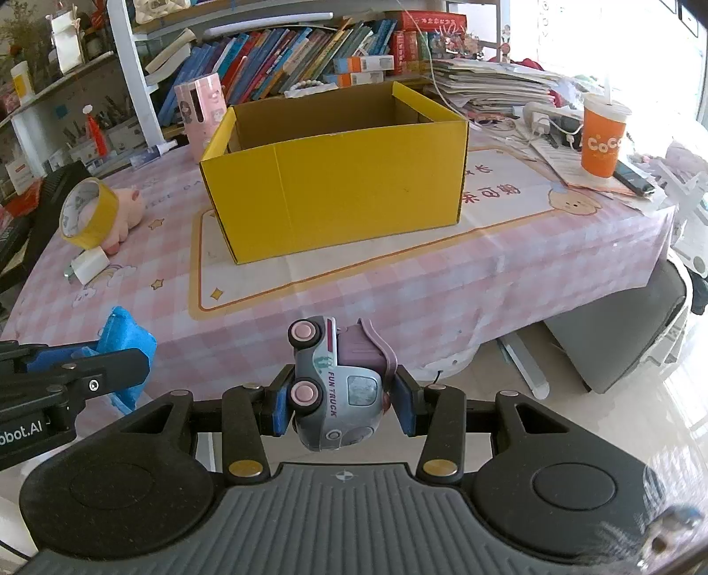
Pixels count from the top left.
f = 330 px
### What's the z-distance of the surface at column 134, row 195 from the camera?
38.1 centimetres

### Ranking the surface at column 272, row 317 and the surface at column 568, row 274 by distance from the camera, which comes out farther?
the surface at column 568, row 274

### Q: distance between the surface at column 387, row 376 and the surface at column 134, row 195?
43.4 centimetres

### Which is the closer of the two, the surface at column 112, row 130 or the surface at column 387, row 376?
the surface at column 387, row 376

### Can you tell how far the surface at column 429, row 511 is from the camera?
4.5 centimetres

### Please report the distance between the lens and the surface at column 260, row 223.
29.0 centimetres

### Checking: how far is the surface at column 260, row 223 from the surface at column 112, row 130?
77.6 centimetres

